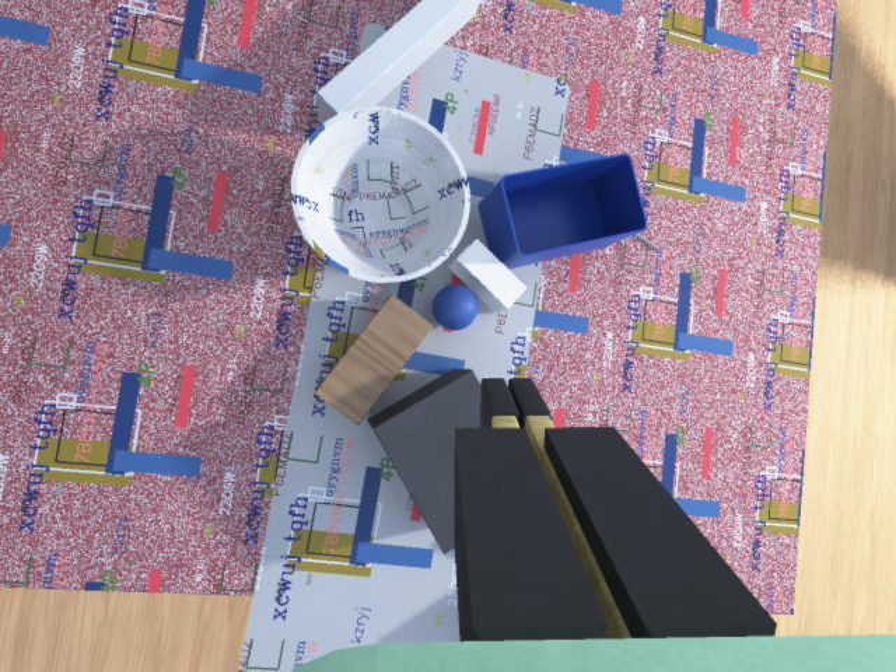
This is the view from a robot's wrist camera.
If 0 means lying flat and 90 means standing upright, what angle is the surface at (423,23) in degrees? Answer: About 0°.
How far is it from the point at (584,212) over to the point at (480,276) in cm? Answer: About 14.0 centimeters.
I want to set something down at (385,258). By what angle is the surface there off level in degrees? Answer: About 59°.
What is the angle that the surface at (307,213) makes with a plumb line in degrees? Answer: About 30°.
